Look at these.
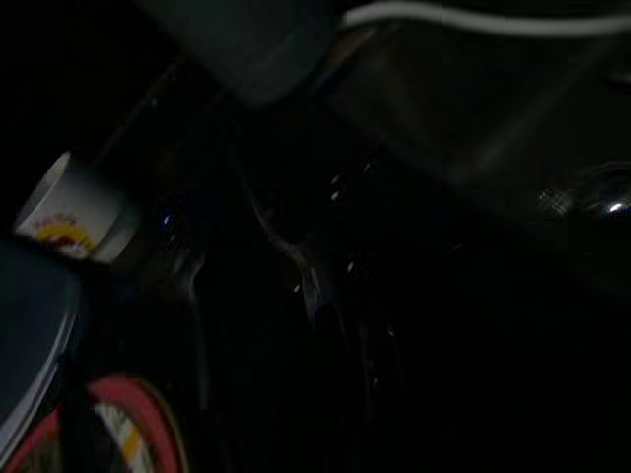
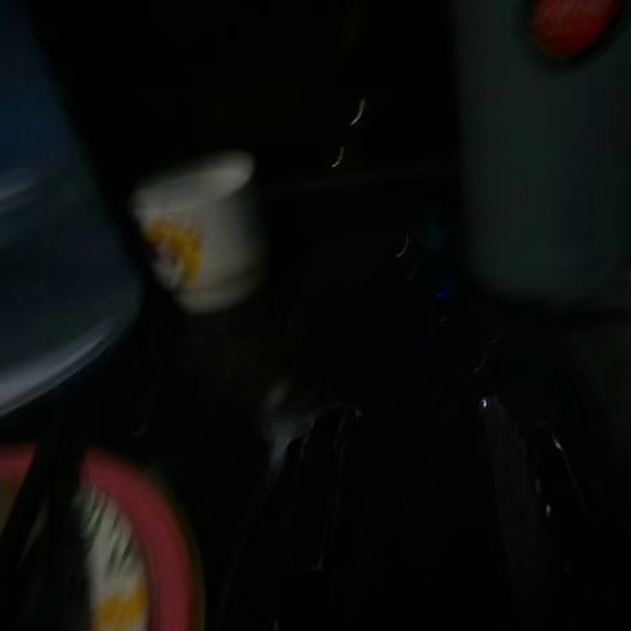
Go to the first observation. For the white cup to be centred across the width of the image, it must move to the right.
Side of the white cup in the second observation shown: left.
